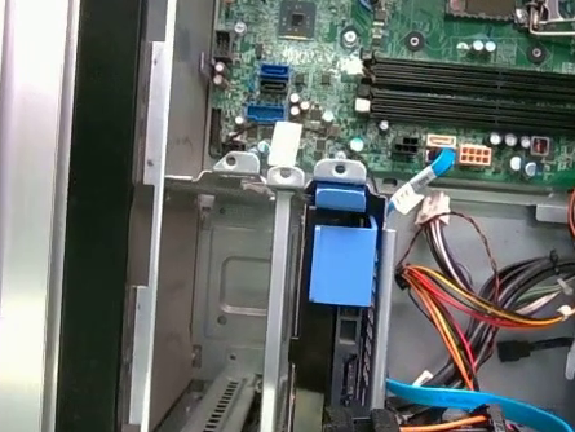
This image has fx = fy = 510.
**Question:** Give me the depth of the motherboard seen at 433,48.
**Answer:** 0.306 metres, roughly.

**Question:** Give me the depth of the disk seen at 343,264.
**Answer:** 0.170 metres, roughly.

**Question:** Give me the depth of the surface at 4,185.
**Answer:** 0.343 metres, roughly.

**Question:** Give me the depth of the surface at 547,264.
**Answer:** 0.266 metres, roughly.

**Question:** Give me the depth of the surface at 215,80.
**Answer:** 0.305 metres, roughly.

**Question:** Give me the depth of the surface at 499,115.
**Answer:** 0.297 metres, roughly.

